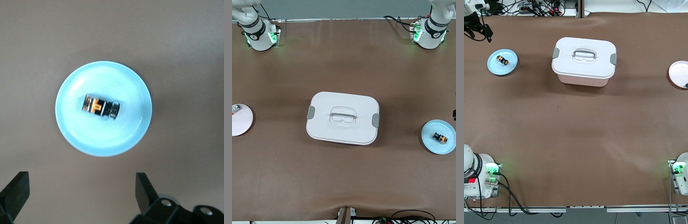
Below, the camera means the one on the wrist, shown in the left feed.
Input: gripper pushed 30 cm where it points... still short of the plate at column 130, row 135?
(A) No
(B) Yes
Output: (A) No
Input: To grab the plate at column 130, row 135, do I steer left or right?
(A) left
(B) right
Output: (B) right
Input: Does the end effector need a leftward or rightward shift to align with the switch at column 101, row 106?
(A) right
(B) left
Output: (A) right
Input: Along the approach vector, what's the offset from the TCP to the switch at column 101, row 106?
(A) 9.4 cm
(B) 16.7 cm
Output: (B) 16.7 cm
